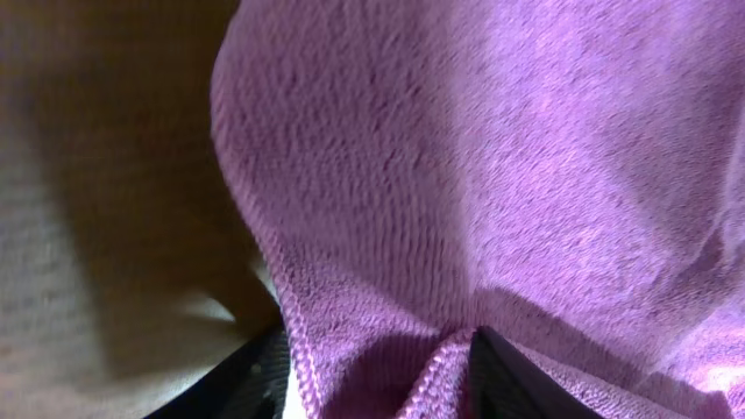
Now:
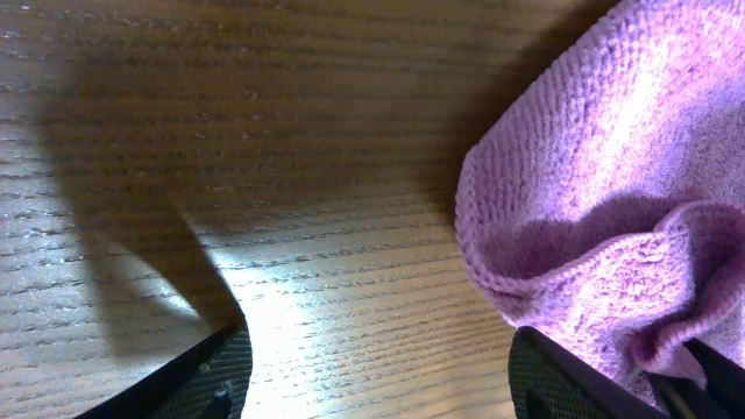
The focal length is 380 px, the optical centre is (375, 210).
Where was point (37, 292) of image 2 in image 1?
out of view
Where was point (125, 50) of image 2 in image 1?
out of view
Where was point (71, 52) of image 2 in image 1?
out of view
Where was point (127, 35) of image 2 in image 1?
out of view
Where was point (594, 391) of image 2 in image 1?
on the gripper
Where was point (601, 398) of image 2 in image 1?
on the gripper
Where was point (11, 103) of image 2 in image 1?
out of view
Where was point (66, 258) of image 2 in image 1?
out of view
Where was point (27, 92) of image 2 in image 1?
out of view
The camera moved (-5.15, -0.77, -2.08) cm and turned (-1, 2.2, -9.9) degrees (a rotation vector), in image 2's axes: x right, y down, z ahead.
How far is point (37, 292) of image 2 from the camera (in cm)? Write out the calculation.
Match in image 1: out of view, so can't triangulate
Depth by eye ~ 7.5 cm
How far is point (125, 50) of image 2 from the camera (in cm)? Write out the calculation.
Match in image 1: out of view, so can't triangulate
Depth by eye ~ 6.5 cm
